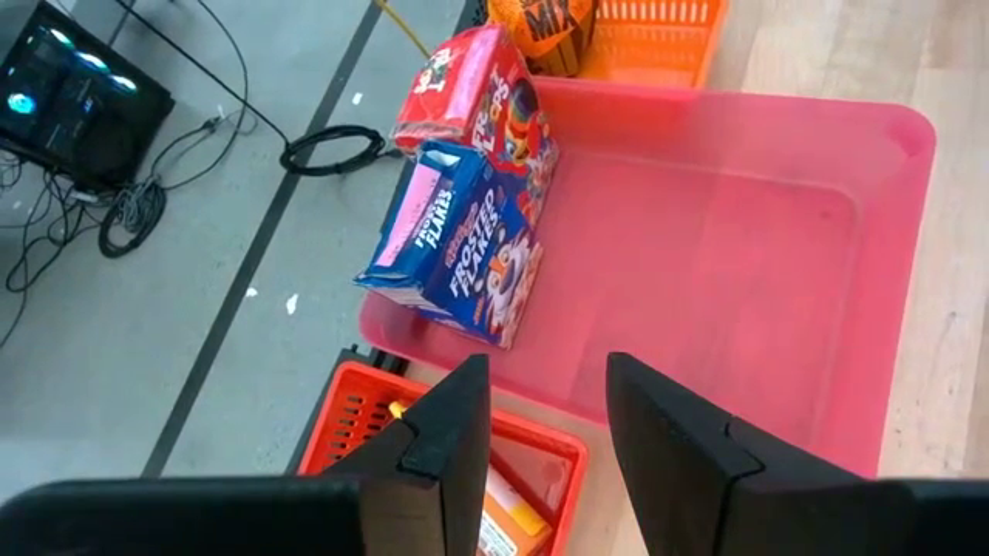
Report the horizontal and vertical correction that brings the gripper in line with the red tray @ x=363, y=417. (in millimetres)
94 left / 128 down
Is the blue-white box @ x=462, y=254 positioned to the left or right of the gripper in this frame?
left
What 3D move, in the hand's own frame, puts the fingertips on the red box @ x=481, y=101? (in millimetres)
19 left / 56 up / 166 forward
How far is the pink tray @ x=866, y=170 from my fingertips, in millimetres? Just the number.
255
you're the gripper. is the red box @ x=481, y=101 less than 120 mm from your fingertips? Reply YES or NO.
NO
